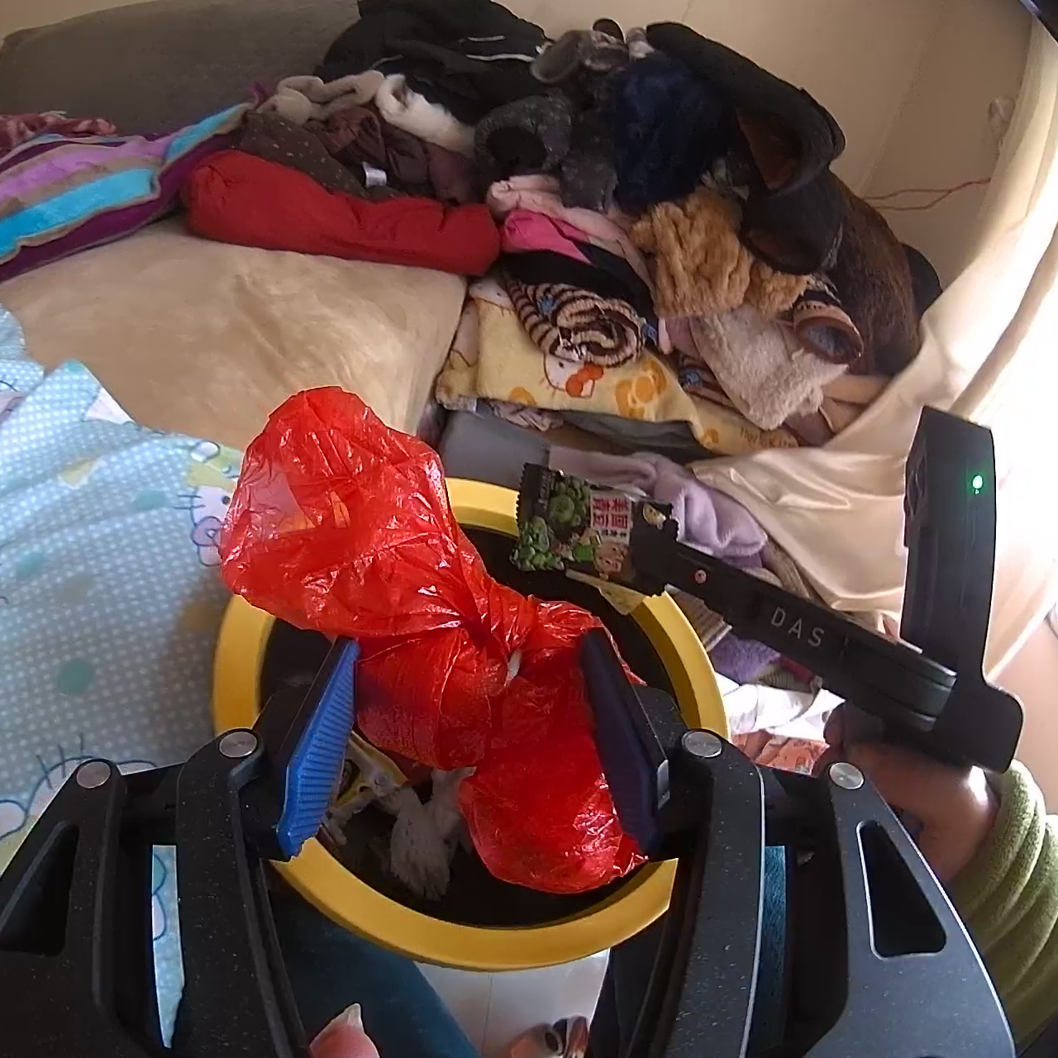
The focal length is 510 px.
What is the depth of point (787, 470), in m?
0.678
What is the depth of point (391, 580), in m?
0.120
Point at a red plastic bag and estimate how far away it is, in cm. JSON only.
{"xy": [342, 535], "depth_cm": 12.2}
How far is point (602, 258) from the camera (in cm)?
71.1
